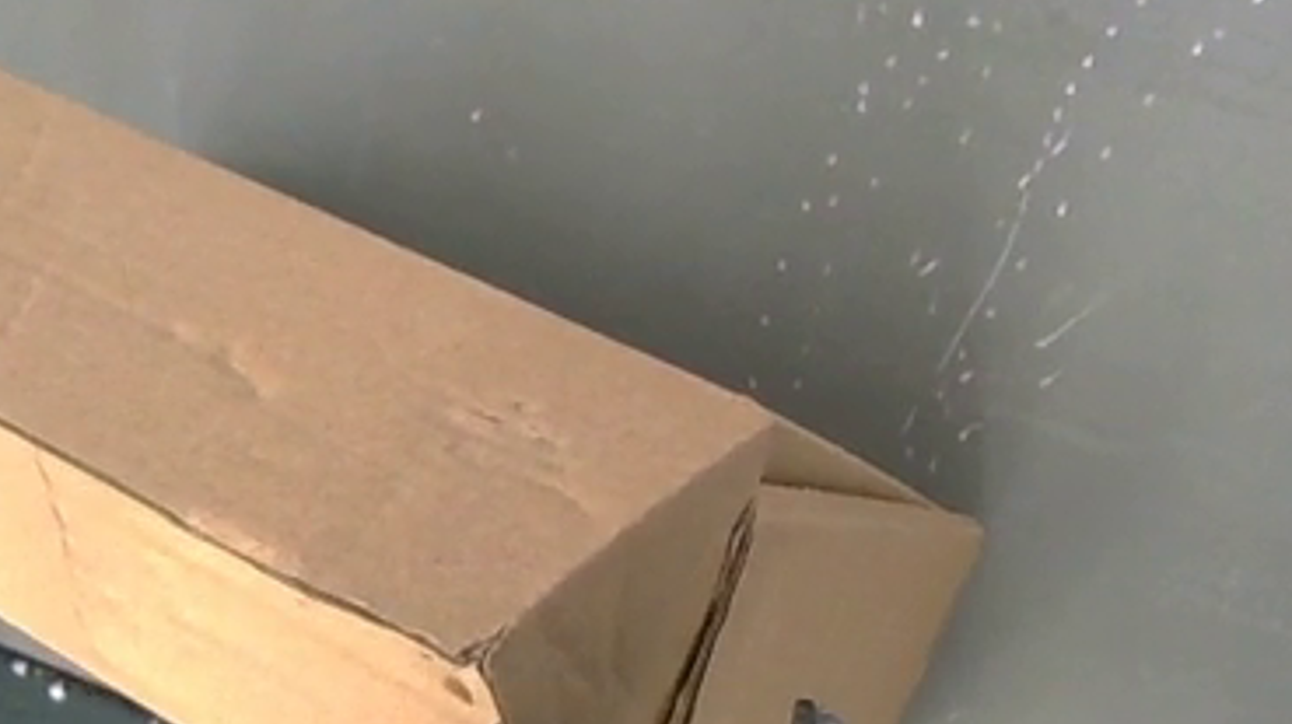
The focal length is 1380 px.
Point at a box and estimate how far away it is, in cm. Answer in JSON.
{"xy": [302, 487], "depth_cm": 16.0}
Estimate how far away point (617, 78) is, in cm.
35.9
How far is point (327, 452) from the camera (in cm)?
16.4
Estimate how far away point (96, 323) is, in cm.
18.2
